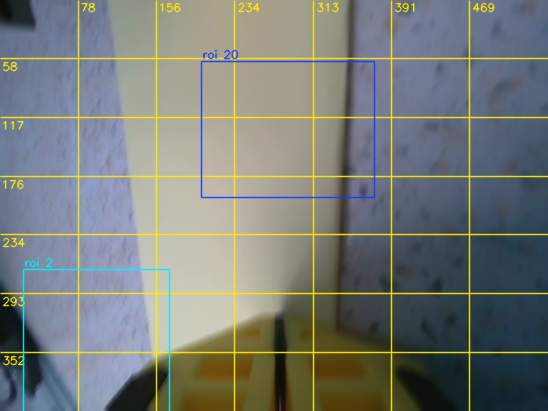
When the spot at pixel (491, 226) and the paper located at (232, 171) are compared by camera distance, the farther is the paper located at (232, 171).
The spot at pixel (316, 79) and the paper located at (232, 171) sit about four centimetres from each other.
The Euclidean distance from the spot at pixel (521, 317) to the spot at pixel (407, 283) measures two centimetres.
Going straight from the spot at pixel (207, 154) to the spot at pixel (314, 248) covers four centimetres.
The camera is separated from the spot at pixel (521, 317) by six centimetres.
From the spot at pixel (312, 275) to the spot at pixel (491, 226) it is four centimetres.
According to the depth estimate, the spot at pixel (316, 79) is seven centimetres from the camera.
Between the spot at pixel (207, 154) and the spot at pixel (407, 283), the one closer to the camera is the spot at pixel (407, 283).
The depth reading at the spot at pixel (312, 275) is nine centimetres.
